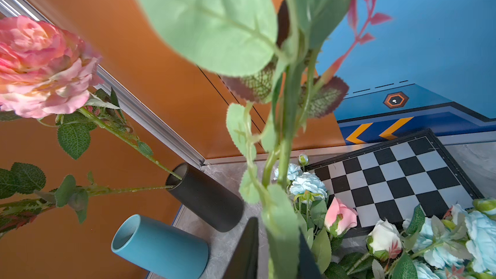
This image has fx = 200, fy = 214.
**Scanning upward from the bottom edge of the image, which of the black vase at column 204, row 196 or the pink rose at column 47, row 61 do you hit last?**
the pink rose

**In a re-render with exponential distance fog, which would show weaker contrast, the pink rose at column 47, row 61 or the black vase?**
the black vase

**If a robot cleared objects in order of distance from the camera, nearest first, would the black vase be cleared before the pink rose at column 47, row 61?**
no

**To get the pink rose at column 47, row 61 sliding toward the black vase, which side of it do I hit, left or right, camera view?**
left

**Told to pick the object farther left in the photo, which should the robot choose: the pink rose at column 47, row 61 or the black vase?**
the pink rose

